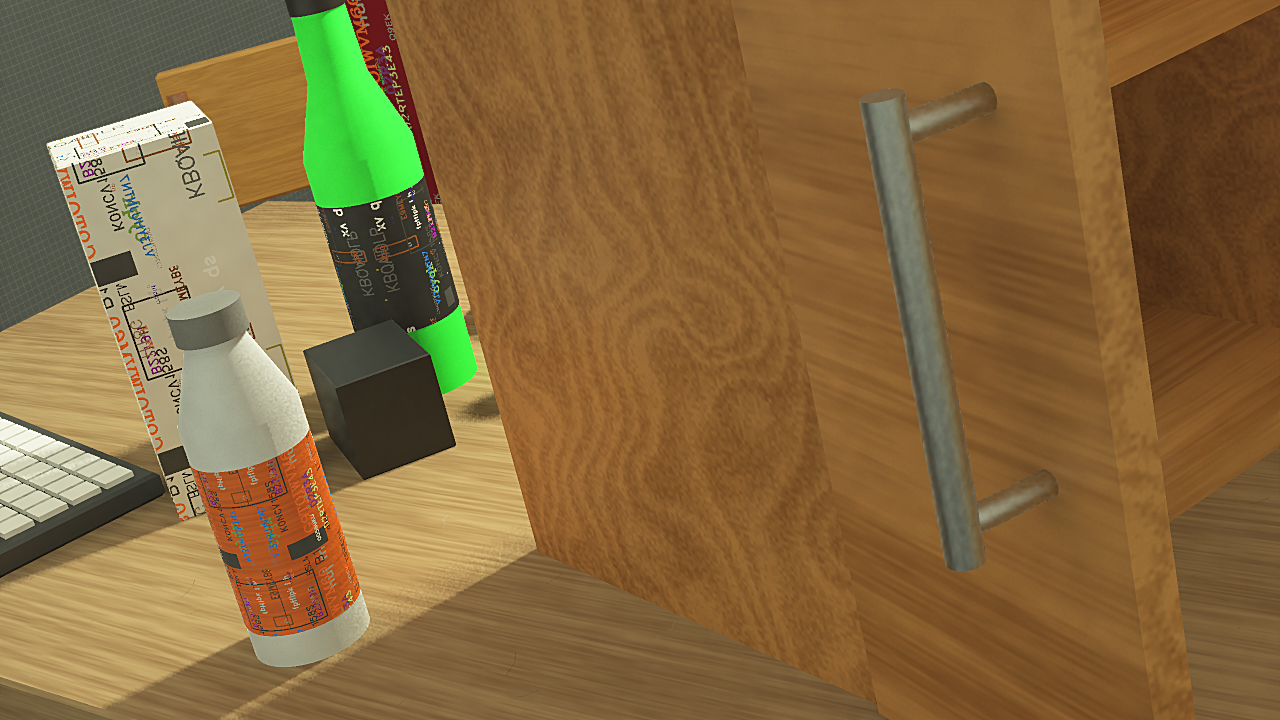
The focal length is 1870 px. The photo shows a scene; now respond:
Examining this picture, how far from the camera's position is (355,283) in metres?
1.000

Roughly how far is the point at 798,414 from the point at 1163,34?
198 millimetres

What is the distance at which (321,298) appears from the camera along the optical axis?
1234 mm

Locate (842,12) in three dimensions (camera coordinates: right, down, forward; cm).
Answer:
(5.4, -9.3, 50.1)

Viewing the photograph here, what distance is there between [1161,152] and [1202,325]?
80mm

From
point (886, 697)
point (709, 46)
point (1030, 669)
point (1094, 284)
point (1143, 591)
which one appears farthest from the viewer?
point (886, 697)

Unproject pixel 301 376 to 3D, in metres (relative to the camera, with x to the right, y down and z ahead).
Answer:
(-0.199, 0.010, 1.101)

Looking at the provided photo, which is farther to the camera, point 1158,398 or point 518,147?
point 1158,398

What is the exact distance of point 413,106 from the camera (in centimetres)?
154.1

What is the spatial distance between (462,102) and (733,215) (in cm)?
15.7

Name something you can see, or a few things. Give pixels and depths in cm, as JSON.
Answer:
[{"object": "bottle", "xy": [263, 488], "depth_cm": 74.4}]

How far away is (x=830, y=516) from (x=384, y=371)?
355 millimetres

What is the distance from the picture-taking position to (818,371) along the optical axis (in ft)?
1.930

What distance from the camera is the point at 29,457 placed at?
3.370ft

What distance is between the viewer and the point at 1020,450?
50.4 cm

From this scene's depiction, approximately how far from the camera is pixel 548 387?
75.1 centimetres

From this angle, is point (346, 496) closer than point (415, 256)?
Yes

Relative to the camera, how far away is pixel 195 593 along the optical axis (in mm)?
859
